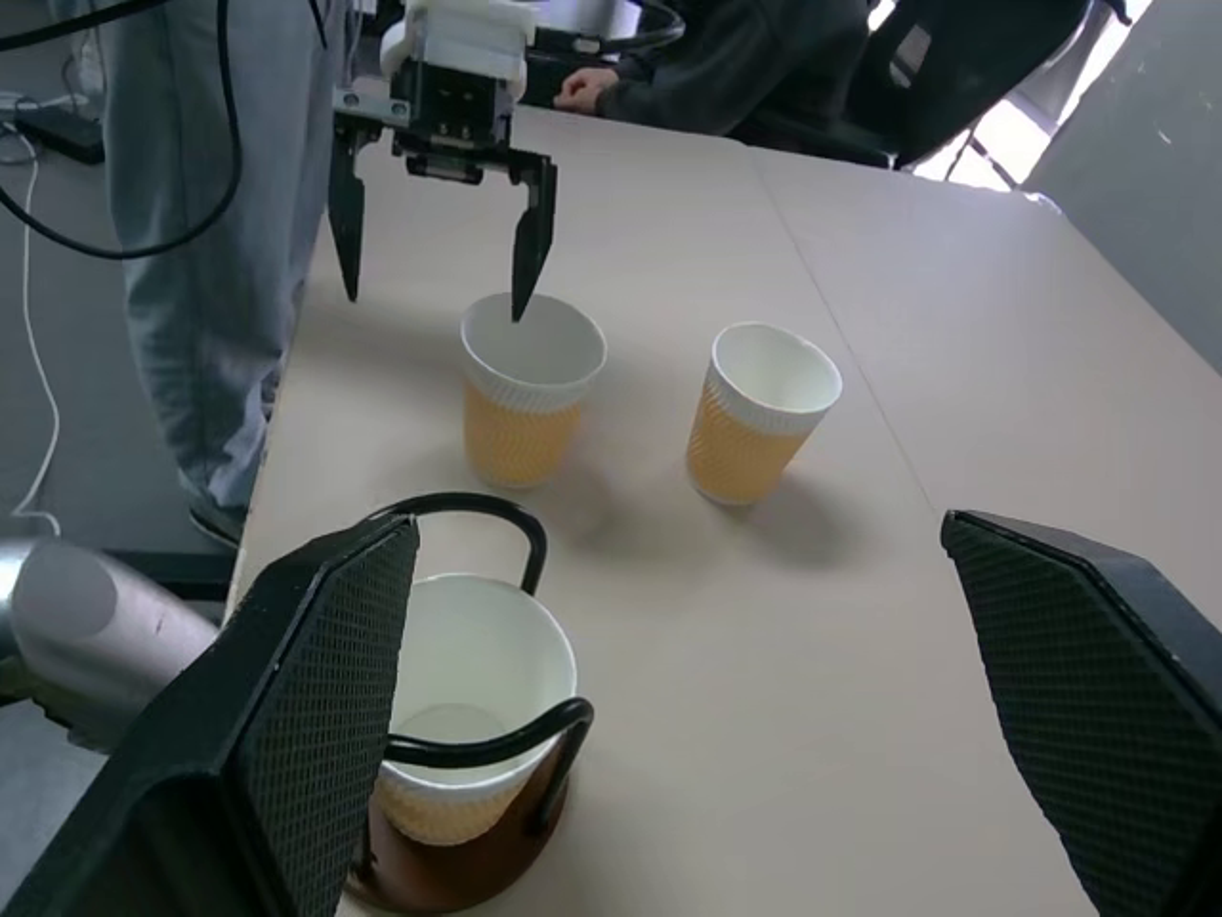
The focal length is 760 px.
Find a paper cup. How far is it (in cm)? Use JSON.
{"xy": [770, 383], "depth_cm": 43.8}
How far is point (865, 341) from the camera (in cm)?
59.8
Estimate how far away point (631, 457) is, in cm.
45.2
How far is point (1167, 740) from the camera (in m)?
0.063
